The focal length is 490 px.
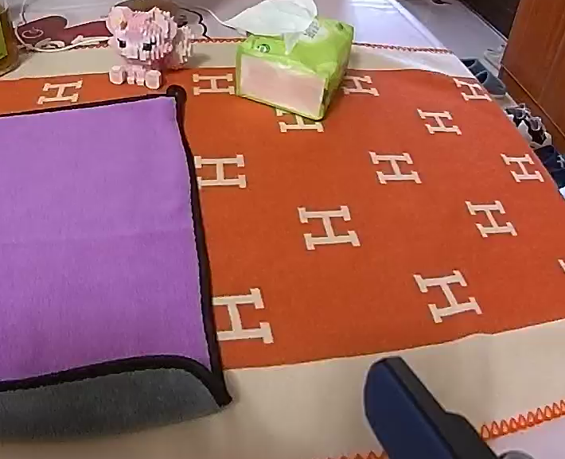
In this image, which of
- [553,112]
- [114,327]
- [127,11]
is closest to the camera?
[114,327]

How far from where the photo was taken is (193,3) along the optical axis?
687 millimetres

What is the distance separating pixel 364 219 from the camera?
0.421 metres

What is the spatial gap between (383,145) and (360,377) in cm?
25.9

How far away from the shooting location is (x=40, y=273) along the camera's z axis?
1.077 ft

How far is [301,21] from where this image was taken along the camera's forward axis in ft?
1.677

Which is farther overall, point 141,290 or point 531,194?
point 531,194

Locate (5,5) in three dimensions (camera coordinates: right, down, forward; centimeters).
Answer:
(-30.9, -26.6, 45.6)

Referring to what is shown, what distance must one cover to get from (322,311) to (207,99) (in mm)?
275

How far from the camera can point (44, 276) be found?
328 millimetres

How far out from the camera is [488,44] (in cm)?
255.8

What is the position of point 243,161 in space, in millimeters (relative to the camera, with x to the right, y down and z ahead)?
(-36, -63, 450)

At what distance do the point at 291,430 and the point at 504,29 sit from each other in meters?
3.099

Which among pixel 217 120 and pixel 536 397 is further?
pixel 217 120

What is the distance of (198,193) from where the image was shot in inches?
16.19

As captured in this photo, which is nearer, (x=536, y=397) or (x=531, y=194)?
(x=536, y=397)

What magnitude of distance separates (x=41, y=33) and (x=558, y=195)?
2.286ft

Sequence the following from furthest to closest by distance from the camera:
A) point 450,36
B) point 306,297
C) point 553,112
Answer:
1. point 450,36
2. point 553,112
3. point 306,297

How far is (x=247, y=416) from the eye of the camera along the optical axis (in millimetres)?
292

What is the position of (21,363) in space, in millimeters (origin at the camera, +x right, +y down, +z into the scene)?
(-169, 92, 280)

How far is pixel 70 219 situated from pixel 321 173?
0.751ft

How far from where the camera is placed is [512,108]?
2.003 m

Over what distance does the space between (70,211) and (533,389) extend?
0.403 metres
